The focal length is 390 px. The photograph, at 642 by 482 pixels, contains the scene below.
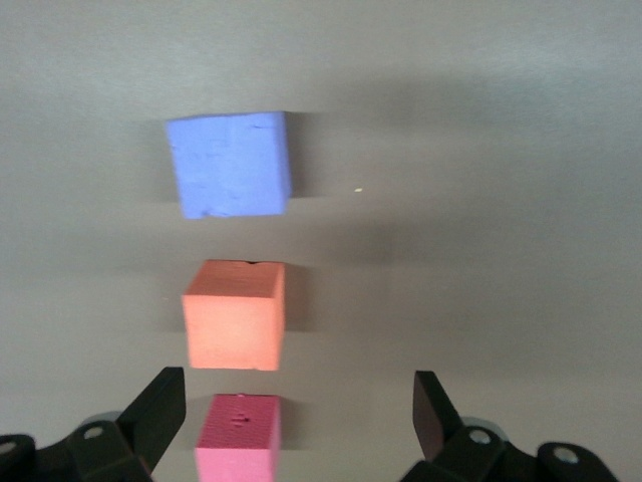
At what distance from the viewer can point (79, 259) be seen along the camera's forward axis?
1.024ft

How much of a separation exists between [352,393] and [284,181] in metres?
0.218

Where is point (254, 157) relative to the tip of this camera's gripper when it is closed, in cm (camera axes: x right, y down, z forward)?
(-3.0, -11.3, 6.1)

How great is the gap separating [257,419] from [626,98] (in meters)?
0.375

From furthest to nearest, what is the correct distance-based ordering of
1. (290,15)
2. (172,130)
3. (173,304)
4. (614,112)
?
(173,304)
(614,112)
(290,15)
(172,130)

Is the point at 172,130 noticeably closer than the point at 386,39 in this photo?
Yes

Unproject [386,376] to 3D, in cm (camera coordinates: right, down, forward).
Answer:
(5.7, 11.9, 35.3)

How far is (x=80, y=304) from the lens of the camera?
1.073 feet

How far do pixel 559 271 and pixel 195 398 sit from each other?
1.113 ft

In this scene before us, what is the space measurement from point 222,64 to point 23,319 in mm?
276

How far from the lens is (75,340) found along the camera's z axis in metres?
0.340

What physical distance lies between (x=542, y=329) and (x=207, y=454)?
300mm

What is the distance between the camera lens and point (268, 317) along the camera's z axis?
0.264 m

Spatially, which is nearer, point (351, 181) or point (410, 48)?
point (410, 48)

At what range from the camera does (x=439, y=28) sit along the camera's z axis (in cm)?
25.2

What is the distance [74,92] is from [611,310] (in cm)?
45.1

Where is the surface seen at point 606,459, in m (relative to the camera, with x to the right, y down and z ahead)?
(0.283, 0.215, 0.388)

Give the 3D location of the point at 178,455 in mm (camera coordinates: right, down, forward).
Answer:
(-148, 213, 390)

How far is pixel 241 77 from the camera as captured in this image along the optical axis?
263 millimetres

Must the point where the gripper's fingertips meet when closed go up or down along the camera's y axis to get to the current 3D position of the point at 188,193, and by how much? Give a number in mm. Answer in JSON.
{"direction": "up", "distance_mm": 93}

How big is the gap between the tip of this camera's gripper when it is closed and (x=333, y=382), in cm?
20.2

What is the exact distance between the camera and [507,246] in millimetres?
307

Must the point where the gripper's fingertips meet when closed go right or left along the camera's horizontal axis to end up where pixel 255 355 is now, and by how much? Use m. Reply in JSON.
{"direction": "left", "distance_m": 0.038}

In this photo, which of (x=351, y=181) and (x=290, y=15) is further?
(x=351, y=181)

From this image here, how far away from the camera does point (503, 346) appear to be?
13.42 inches

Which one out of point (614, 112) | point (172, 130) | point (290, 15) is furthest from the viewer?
point (614, 112)

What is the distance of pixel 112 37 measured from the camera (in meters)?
0.254
